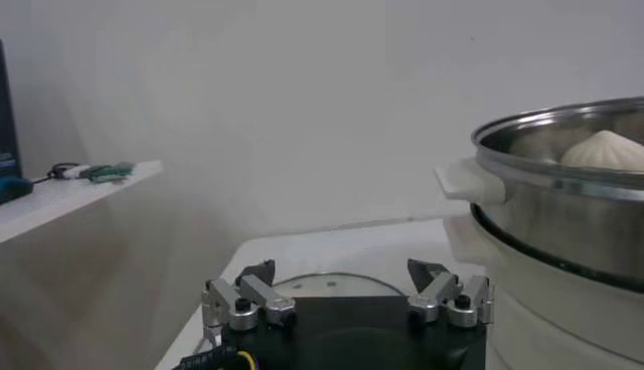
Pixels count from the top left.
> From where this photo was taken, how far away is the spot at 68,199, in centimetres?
approx. 40.3 centimetres
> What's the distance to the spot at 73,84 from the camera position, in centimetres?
approx. 65.5 centimetres
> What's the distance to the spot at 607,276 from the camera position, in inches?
approx. 8.0 inches
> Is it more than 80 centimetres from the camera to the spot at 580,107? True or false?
false
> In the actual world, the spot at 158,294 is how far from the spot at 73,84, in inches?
approx. 19.3 inches
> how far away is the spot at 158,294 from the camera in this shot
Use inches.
approx. 31.1 inches
